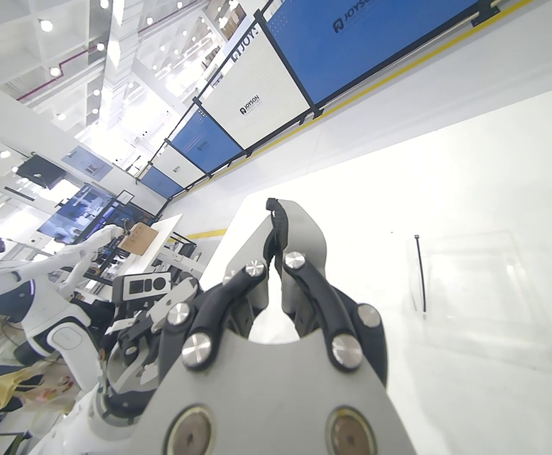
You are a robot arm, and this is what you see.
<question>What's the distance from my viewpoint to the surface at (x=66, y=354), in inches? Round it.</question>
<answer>51 in</answer>
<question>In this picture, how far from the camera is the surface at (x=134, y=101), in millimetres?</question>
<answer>4380 mm</answer>
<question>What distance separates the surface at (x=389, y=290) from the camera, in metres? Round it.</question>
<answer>0.27 m</answer>
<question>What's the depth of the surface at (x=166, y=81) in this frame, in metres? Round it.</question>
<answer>4.34 m</answer>
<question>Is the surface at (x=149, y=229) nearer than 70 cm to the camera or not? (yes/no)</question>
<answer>no</answer>
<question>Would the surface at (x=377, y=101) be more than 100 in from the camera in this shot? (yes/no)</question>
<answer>no</answer>
